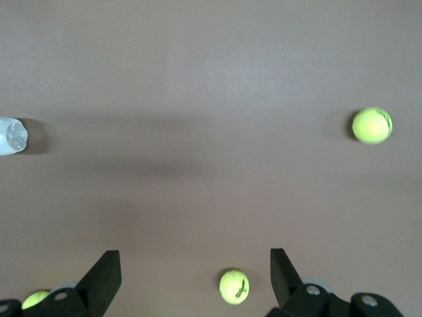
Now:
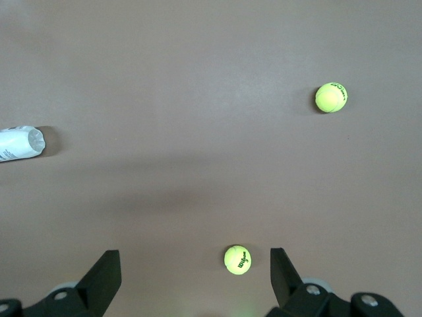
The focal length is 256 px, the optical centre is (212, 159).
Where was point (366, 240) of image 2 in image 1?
[374, 279]
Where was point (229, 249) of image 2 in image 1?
[227, 273]
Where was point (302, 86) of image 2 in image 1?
[340, 105]
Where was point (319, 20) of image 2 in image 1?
[375, 29]
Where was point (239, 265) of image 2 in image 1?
[235, 296]
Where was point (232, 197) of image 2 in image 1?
[238, 219]
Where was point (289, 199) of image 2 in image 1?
[300, 228]
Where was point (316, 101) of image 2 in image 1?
[354, 126]
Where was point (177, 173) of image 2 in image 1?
[180, 184]
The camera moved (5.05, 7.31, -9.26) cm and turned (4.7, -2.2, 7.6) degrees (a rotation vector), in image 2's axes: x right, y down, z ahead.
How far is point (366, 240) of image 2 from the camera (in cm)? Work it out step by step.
Match in image 1: (374, 279)
Lens distortion: small
Without the rotation = (374, 279) rotated by (-4.7, 2.2, -7.6) degrees = (412, 284)
Disparity in x = 412 - 366 = 46 px
Pixels from centre = 412 - 212 = 200 px
Depth = (focal length × move right - pixels from centre × move ahead) / disparity = (256 × 5.05 - 200 × (-9.26)) / 46 = (1292.8 - (-1852)) / 46 = 3144.8 / 46 = 68.4 cm
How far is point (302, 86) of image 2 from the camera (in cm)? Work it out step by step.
Match in image 1: (340, 105)
Lens distortion: small
Without the rotation = (340, 105) rotated by (-4.7, 2.2, -7.6) degrees = (343, 109)
Disparity in x = 343 - 302 = 41 px
Pixels from centre = 343 - 212 = 131 px
Depth = (focal length × move right - pixels from centre × move ahead) / disparity = (256 × 5.05 - 131 × (-9.26)) / 41 = (1292.8 - (-1213.06)) / 41 = 2505.86 / 41 = 61.1 cm
